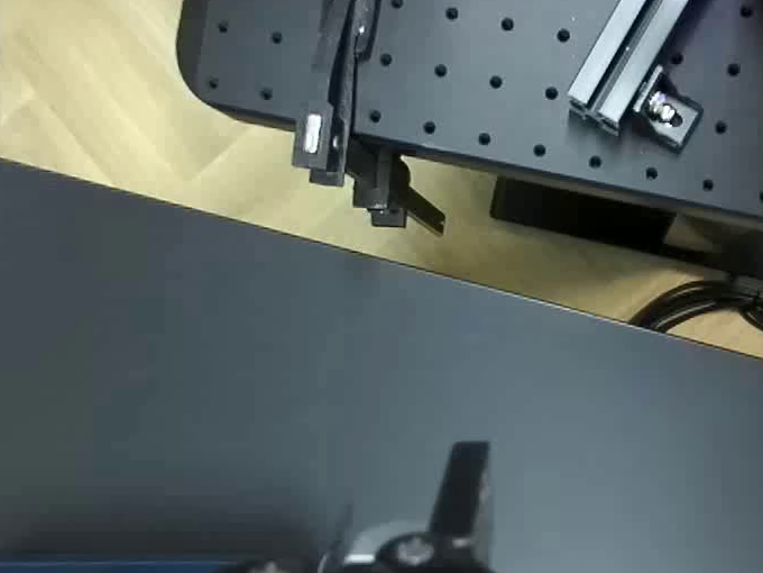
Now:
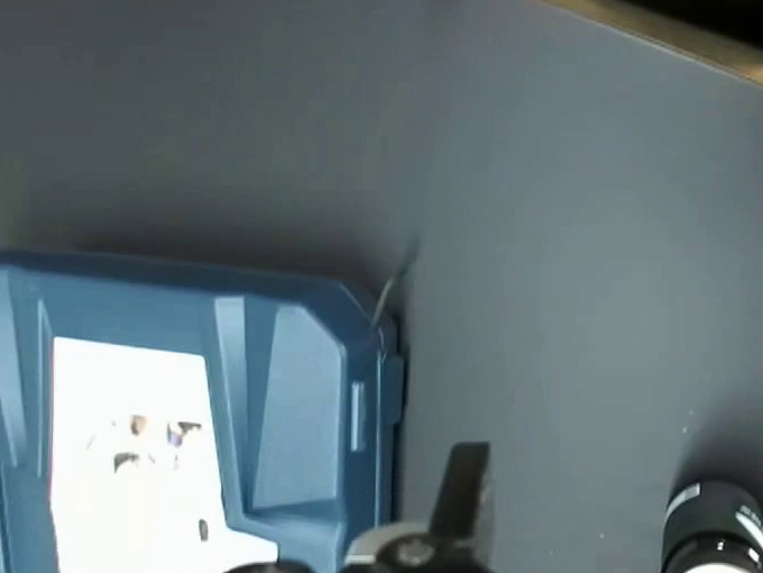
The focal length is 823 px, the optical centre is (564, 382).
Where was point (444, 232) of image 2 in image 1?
[376, 498]
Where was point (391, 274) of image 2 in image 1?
[326, 547]
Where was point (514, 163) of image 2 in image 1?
[436, 427]
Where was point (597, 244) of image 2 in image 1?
[524, 493]
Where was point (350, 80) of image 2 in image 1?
[274, 369]
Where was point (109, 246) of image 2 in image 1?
[37, 551]
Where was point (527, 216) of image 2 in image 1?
hidden
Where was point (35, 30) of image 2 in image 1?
out of view
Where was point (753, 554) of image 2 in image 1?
out of view
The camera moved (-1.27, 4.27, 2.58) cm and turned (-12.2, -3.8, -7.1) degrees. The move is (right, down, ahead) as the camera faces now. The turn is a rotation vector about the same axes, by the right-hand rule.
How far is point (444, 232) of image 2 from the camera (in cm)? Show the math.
Same point in image 1: (376, 498)
Lens distortion: small
Corrected for the turn = (376, 498) rotated by (12.2, 3.8, 7.1) degrees = (432, 302)
Parallax in y = 302 − 232 = 70 px
Pixels from centre = 302 − 382 = -80 px
Depth = (focal length × move down − pixels from centre × move ahead) ÷ parallax = (823 × 4.27 − (-80) × 2.58) ÷ 70 = (3514.21 − (-206.4)) ÷ 70 = 3720.61 ÷ 70 = 53.2 cm
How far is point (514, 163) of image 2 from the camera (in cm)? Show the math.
Same point in image 1: (436, 427)
Lens distortion: small
Corrected for the turn = (436, 427) rotated by (12.2, 3.8, 7.1) degrees = (497, 238)
Parallax in y = 238 − 163 = 75 px
Pixels from centre = 238 − 382 = -144 px
Depth = (focal length × move down − pixels from centre × move ahead) ÷ parallax = (823 × 4.27 − (-144) × 2.58) ÷ 75 = (3514.21 − (-371.52)) ÷ 75 = 3885.73 ÷ 75 = 51.8 cm
